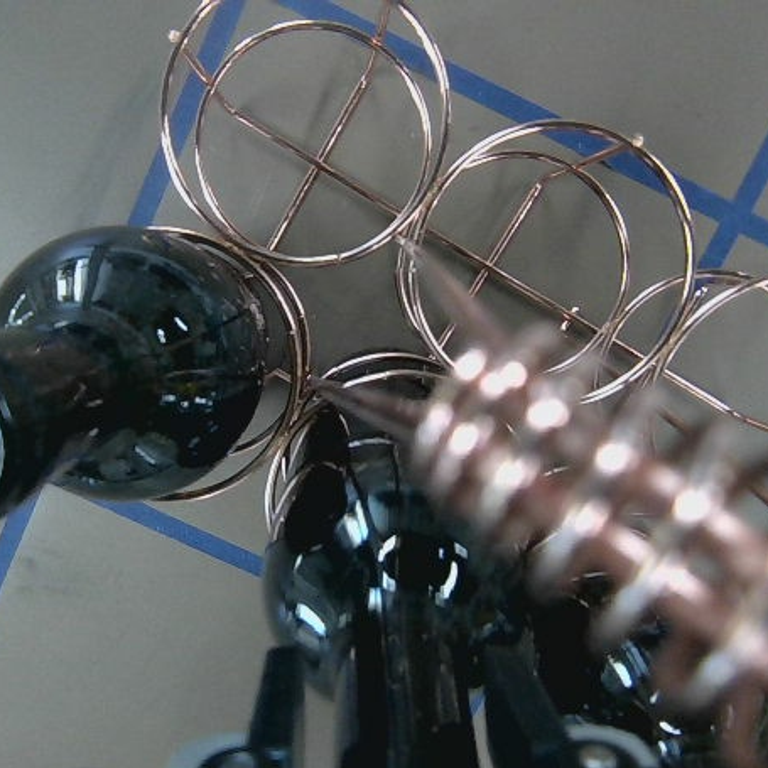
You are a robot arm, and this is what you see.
Aiming the tool tip at the bottle at <108, 375> without moving forward requires 5.6 centimetres left and 6.5 centimetres up.
